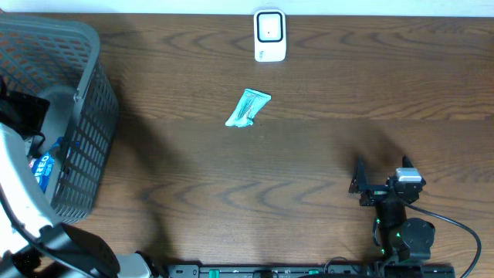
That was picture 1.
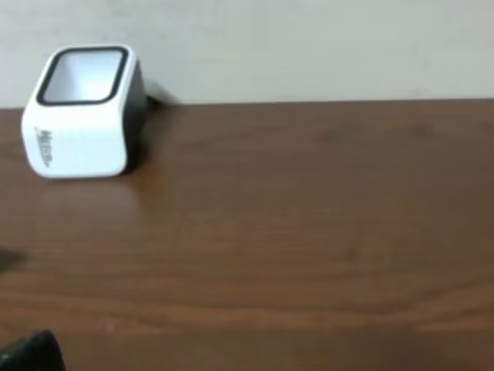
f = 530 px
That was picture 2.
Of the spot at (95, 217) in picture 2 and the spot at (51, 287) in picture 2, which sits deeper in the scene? spot at (95, 217) in picture 2
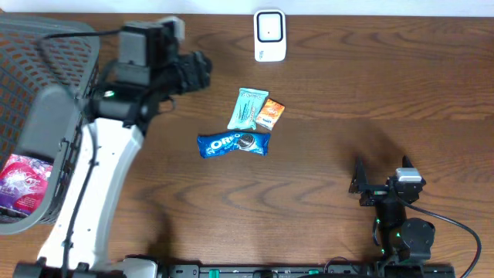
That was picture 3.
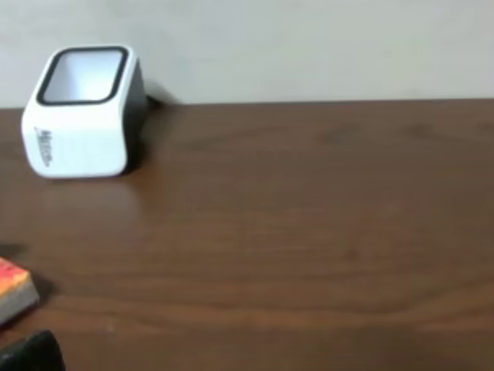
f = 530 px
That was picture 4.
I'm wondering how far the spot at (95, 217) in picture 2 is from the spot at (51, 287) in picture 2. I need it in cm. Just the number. 8.2
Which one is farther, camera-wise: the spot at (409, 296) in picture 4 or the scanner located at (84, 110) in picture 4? scanner located at (84, 110) in picture 4
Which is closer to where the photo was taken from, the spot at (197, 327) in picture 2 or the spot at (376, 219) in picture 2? spot at (197, 327) in picture 2
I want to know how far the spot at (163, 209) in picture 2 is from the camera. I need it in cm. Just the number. 44.6
